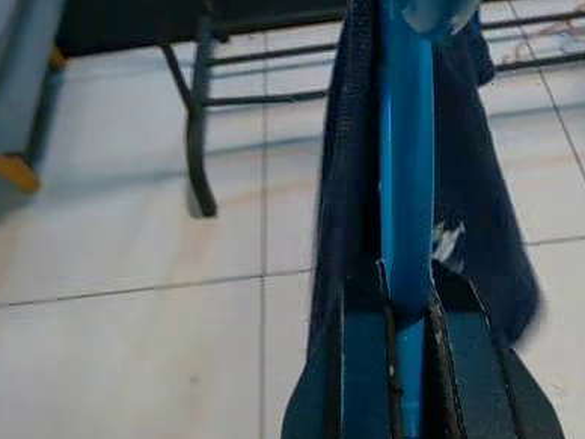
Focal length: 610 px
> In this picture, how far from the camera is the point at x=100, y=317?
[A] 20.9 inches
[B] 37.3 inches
[B] 37.3 inches
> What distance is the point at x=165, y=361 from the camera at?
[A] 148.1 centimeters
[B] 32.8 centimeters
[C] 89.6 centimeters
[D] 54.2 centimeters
[C] 89.6 centimeters
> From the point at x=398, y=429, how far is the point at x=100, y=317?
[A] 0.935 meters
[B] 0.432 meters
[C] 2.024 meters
[A] 0.935 meters
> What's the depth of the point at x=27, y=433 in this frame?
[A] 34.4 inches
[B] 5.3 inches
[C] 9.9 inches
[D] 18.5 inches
[A] 34.4 inches
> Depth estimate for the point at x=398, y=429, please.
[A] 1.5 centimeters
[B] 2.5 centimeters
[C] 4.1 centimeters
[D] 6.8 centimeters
[D] 6.8 centimeters
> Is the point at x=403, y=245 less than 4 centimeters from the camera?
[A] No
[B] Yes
[A] No
